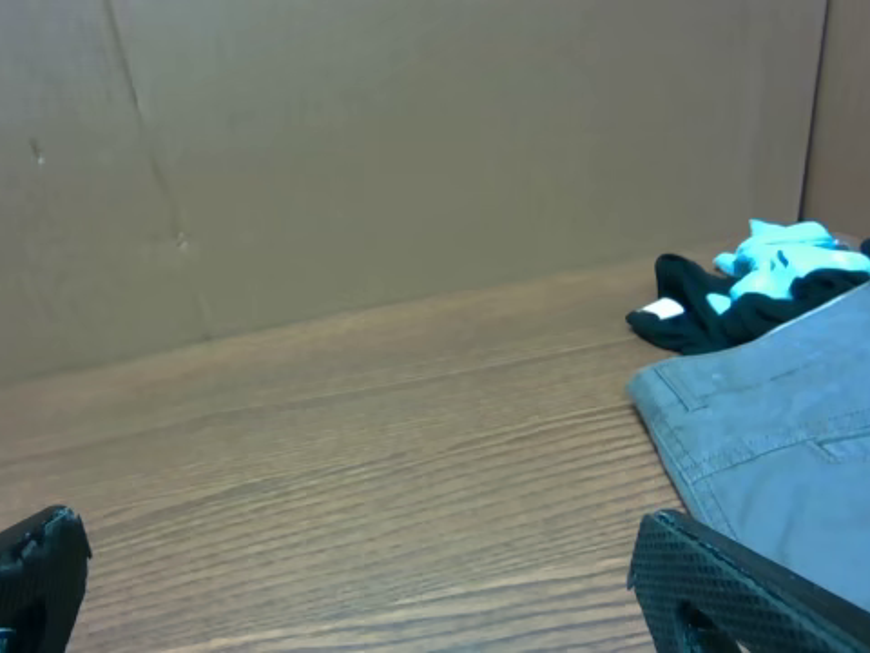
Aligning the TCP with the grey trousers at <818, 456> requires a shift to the right.
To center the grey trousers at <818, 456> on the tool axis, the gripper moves 23.5 centimeters right and 11.5 centimeters down.
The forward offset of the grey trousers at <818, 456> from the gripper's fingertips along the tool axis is 17.4 centimeters.
